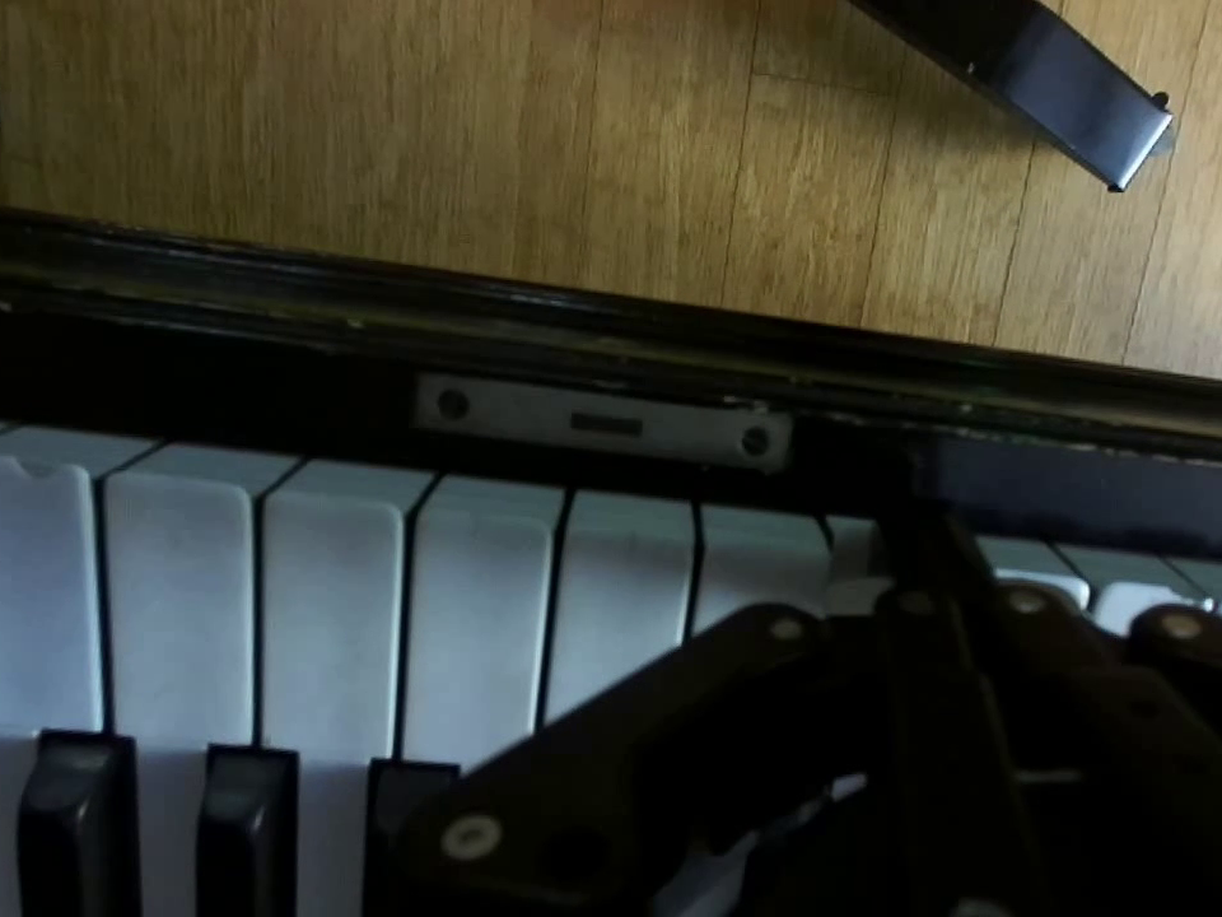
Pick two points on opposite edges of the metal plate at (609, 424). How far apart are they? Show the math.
True size ≈ 6.8 cm
Opposite edges: (417, 400), (790, 444)
Apparent size = sqrt((790 - 417)^2 + (444 - 400)^2) = 376 px
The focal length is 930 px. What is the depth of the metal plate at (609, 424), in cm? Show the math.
Depth = focal length * true size / apparent size = 930 * 6.8 / 376 = 16.8 cm
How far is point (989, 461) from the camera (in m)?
0.180
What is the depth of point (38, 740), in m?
0.158
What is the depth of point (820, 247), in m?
0.873
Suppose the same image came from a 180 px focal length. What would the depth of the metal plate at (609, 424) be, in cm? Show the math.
Depth = focal length * true size / apparent size = 180 * 6.8 / 376 = 3.3 cm
